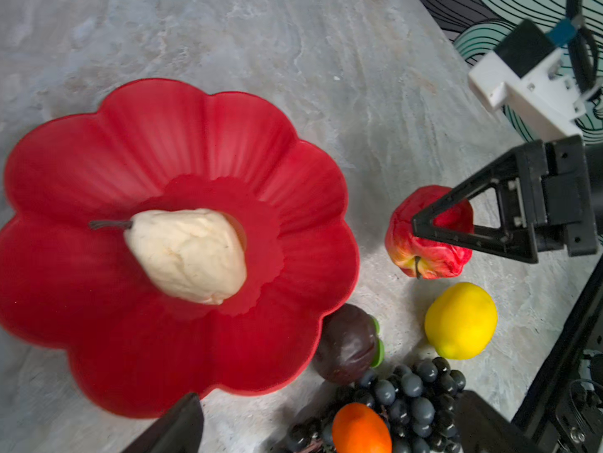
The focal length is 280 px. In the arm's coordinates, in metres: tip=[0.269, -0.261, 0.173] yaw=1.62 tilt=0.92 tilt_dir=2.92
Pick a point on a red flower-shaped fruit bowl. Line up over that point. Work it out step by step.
Red flower-shaped fruit bowl: at (173, 148)
Spot straight below the gripper: (271, 389)
Offset right in the picture: about -0.101 m
Offset up in the picture: about 0.191 m
Picture right, in the arm's axes = (cos(yaw), sin(yaw)) = (cos(1.62), sin(1.62)) = (-0.049, 0.999)
Picture up, in the arm's axes = (-sin(yaw), cos(yaw)) = (-0.999, -0.049)
Move = offset right * picture right + offset up * picture up = -0.101 * (-0.049, 0.999) + 0.191 * (-0.999, -0.049) = (-0.186, -0.110) m
Goal = tip + move = (0.269, -0.261) + (-0.186, -0.110) = (0.083, -0.371) m
Length of the move = sqrt((-0.186)^2 + (-0.110)^2) = 0.216 m
Lined up already (within 0.02 m)? 0.216 >= 0.02, so no
